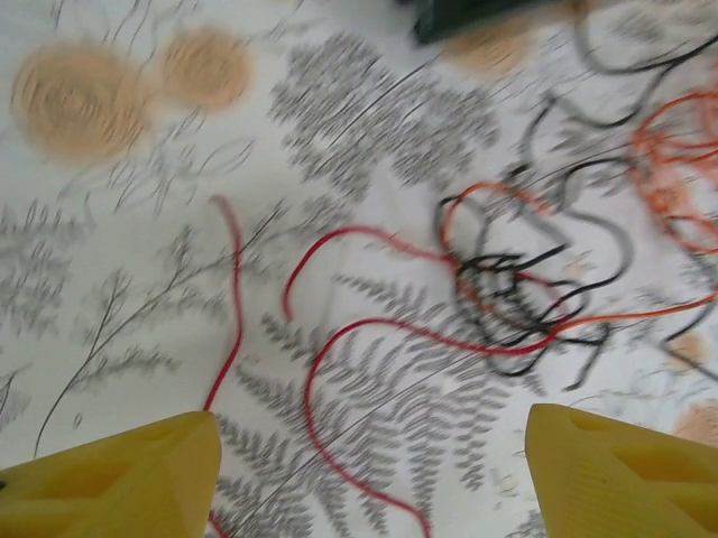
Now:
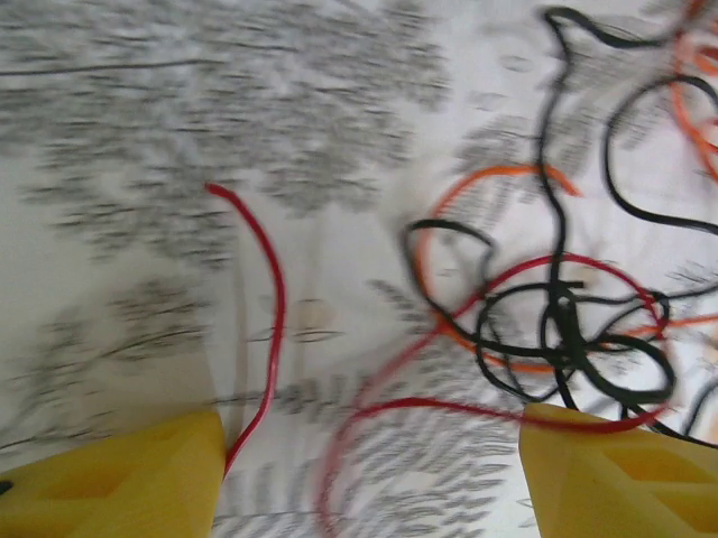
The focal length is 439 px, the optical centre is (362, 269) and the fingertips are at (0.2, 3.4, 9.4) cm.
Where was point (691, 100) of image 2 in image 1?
[648, 178]
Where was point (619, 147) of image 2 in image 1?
[590, 189]
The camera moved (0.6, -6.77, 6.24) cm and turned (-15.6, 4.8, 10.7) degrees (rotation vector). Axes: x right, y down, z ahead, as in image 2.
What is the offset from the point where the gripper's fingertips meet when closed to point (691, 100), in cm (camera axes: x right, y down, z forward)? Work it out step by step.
Match in image 1: (648, 178)
Lens distortion: small
Corrected for the turn = (648, 178) rotated by (15.6, -4.8, -10.7) degrees = (593, -3)
Parallax in y = -3 − 100 = -103 px
Pixels from centre = -3 − 269 = -272 px
Depth = (focal length × move down − pixels from centre × move ahead) ÷ parallax = (439 × (-6.77) − (-272) × 6.24) ÷ (-103) = (-2972.03 − (-1697.28)) ÷ (-103) = -1274.75 ÷ (-103) = 12.4 cm
Right of the camera ≈ 9.5 cm
Down from the camera ≈ -4.8 cm
Offset = (right, down, depth) − fingertips = (9.5, -4.8, 12.4) − (0.2, 3.4, 9.4) = (9.3, -8.2, 3.0) cm
Is that point where the fingertips would close? no
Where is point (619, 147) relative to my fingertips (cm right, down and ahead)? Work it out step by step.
Match in image 1: (590, 189)
Lens distortion: small
Corrected for the turn = (590, 189) rotated by (15.6, -4.8, -10.7) degrees = (535, 20)
Parallax in y = 20 − 147 = -127 px
Pixels from centre = 20 − 269 = -249 px
Depth = (focal length × move down − pixels from centre × move ahead) ÷ parallax = (439 × (-6.77) − (-249) × 6.24) ÷ (-127) = (-2972.03 − (-1553.76)) ÷ (-127) = -1418.27 ÷ (-127) = 11.2 cm
Right of the camera = (x − centre x) × depth ÷ focal length = (619 − 362) × 11.2 ÷ 439 = 6.6 cm
Down from the camera = (y − centre y) × depth ÷ focal length = (147 − 269) × 11.2 ÷ 439 = -3.1 cm
Offset = (right, down, depth) − fingertips = (6.6, -3.1, 11.2) − (0.2, 3.4, 9.4) = (6.4, -6.5, 1.8) cm
Is that point where the fingertips would close? no
